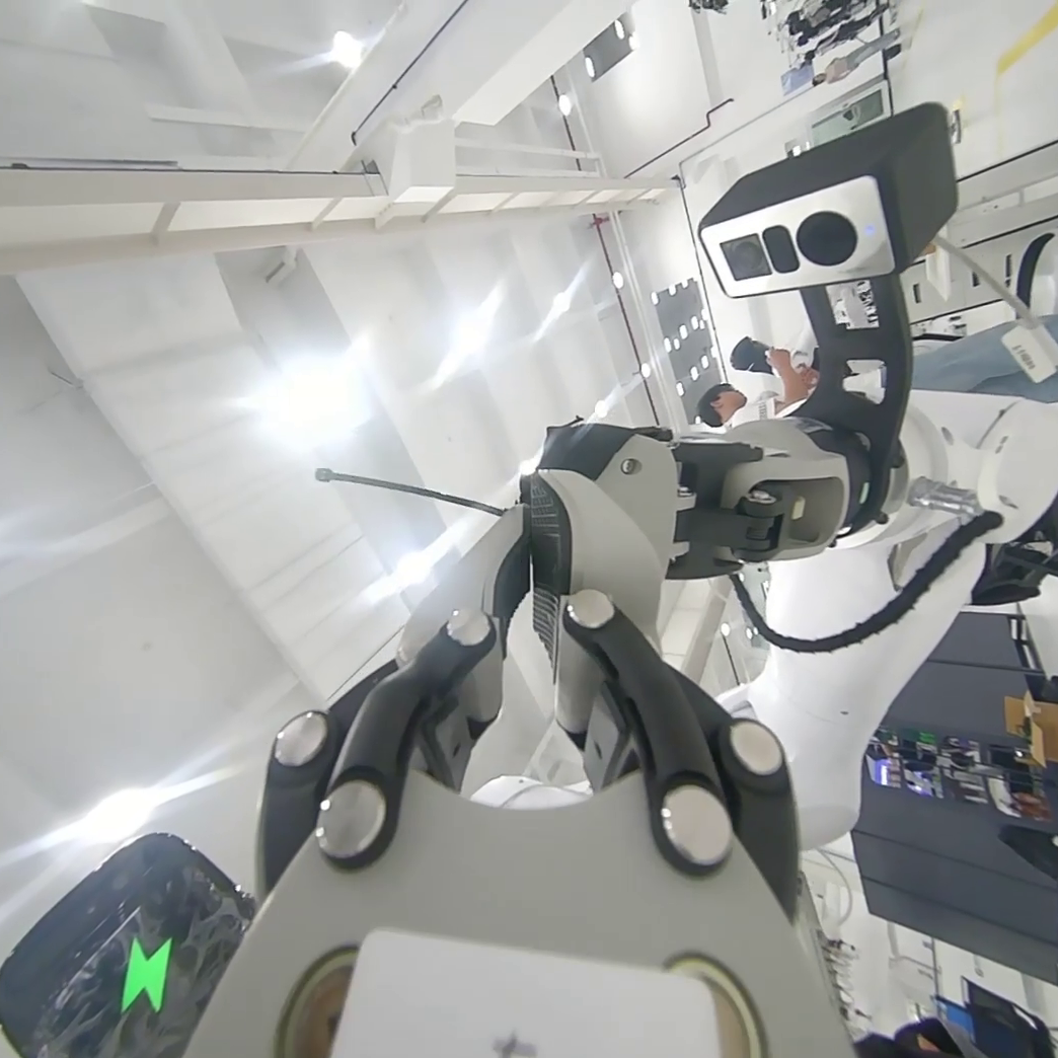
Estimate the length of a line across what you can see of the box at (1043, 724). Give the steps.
Physical size: about 43.6 cm
Edge pixels: (1043, 702), (1043, 765)
Size in the image = 765 - 702 = 63 px
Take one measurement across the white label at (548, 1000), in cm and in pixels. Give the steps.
Physical size: about 3.7 cm
Edge pixels: (347, 1000), (711, 1000)
Size in the image = 711 - 347 = 364 px
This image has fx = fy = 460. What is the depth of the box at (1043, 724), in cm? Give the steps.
Depth = focal length * physical size / size in the image = 460 * 43.6 / 63 = 318.3 cm
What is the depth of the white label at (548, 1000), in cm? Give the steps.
Depth = focal length * physical size / size in the image = 460 * 3.7 / 364 = 4.7 cm
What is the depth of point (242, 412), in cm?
413.2
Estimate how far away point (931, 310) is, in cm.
259.3
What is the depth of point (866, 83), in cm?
485.1
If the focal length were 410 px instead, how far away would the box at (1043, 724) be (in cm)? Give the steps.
Depth = focal length * physical size / size in the image = 410 * 43.6 / 63 = 283.7 cm
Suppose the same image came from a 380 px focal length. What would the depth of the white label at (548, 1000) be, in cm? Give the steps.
Depth = focal length * physical size / size in the image = 380 * 3.7 / 364 = 3.9 cm
